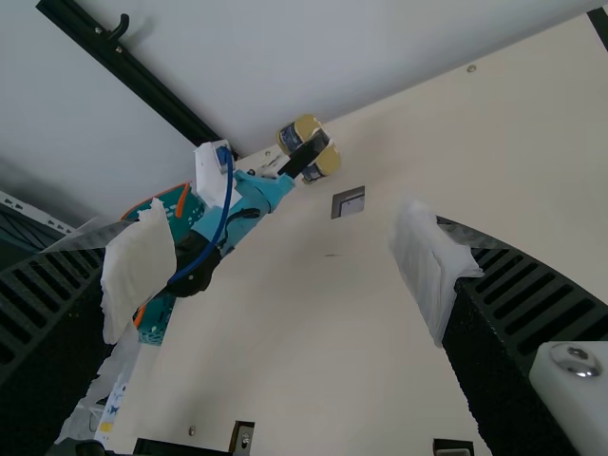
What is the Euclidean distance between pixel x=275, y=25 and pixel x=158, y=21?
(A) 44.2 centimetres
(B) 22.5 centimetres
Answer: (B)
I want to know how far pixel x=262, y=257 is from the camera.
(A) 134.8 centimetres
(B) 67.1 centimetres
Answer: (B)
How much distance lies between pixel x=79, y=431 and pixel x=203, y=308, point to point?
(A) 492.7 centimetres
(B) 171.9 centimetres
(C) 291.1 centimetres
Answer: (B)
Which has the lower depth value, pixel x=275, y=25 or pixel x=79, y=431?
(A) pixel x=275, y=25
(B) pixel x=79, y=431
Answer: (A)
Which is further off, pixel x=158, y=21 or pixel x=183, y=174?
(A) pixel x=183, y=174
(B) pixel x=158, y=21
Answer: (A)
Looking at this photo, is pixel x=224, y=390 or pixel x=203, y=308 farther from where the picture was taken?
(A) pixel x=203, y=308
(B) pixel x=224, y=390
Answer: (A)
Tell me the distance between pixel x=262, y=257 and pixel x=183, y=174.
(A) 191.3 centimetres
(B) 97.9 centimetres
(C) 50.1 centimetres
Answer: (C)
